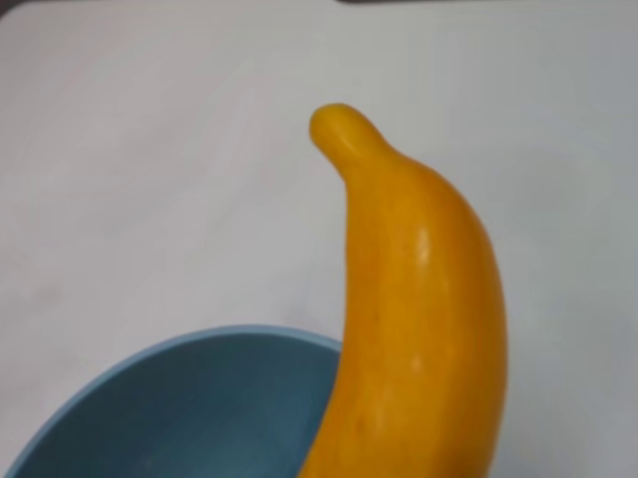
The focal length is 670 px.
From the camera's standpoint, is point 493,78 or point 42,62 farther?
point 42,62

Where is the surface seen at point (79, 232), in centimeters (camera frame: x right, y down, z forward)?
(-16.5, -0.5, 47.4)

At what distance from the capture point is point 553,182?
0.351 metres

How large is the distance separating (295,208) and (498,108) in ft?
0.440

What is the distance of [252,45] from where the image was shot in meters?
0.528

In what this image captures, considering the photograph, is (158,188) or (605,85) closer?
(605,85)

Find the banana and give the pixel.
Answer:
[415, 318]

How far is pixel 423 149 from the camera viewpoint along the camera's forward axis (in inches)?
15.68

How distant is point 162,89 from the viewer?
21.20 inches

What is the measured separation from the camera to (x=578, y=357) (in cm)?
29.4

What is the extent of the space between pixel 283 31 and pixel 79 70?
0.197 metres

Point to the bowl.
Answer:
(168,418)

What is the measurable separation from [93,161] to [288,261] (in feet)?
0.696

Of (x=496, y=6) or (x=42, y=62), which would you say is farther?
(x=42, y=62)

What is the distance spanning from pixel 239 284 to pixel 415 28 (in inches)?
8.60

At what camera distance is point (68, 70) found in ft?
1.975

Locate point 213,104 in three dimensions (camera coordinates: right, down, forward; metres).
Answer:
(-0.078, -0.100, 0.502)

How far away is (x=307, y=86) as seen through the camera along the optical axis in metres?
0.473

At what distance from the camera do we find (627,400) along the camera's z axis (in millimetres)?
276
